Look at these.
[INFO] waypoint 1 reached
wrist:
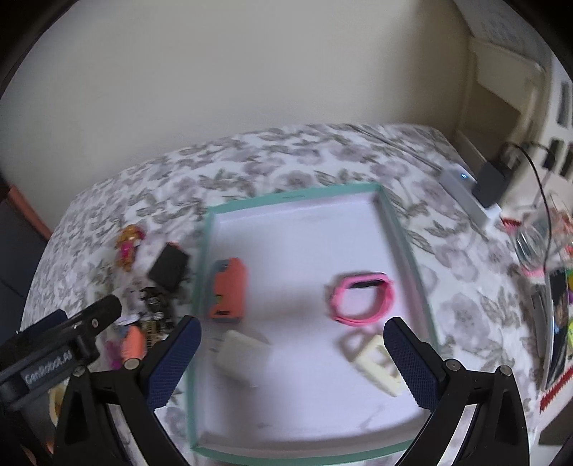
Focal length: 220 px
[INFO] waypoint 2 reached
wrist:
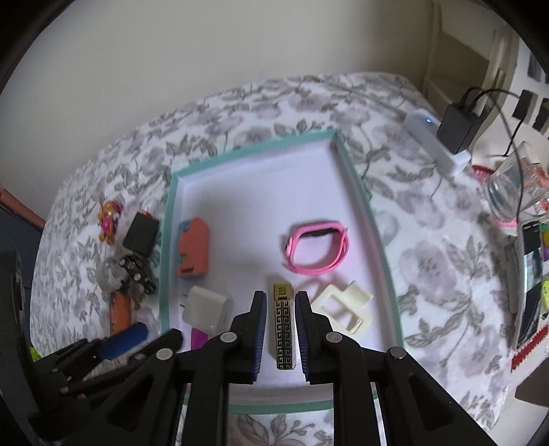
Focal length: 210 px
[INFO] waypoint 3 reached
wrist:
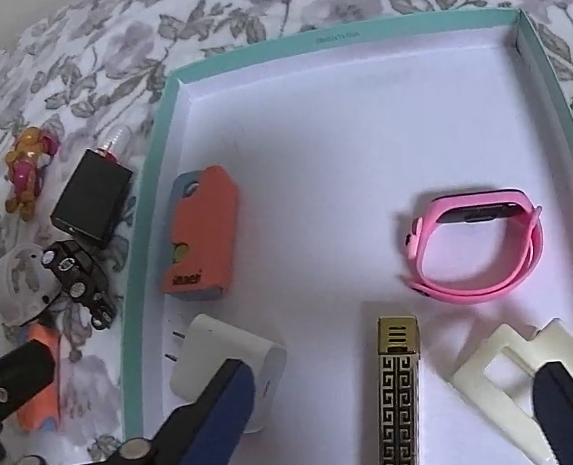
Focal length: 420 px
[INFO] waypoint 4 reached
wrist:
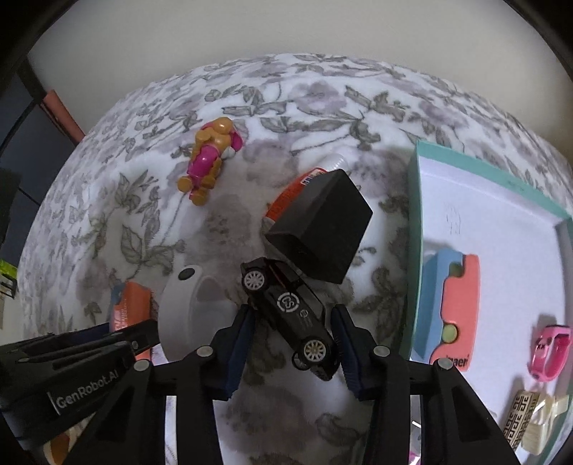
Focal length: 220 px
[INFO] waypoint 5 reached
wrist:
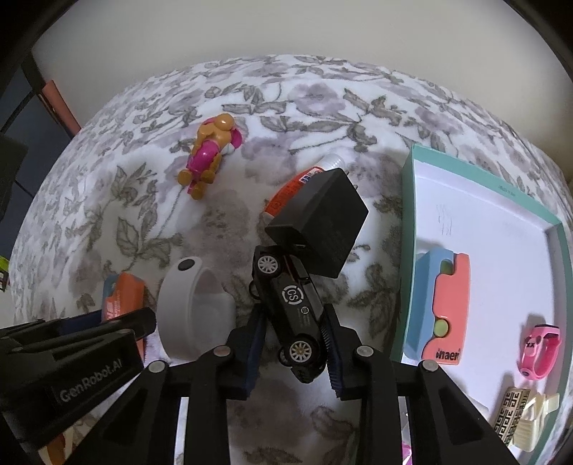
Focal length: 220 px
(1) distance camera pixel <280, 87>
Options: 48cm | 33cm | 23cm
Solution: 23cm
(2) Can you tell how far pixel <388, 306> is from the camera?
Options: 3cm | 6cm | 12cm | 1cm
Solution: 12cm
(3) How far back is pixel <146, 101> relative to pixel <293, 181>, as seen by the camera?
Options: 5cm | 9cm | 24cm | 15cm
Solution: 15cm
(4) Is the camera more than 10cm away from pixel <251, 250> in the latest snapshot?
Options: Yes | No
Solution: Yes
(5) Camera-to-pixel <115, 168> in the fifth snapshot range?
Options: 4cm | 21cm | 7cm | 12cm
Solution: 21cm
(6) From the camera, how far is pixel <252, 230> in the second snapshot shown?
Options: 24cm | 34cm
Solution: 24cm
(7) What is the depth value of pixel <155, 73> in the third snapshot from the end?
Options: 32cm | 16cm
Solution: 32cm
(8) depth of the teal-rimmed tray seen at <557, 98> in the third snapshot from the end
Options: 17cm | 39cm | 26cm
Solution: 17cm
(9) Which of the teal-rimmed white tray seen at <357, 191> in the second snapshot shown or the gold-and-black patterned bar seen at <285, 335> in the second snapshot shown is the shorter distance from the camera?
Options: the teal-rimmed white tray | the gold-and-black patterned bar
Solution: the gold-and-black patterned bar
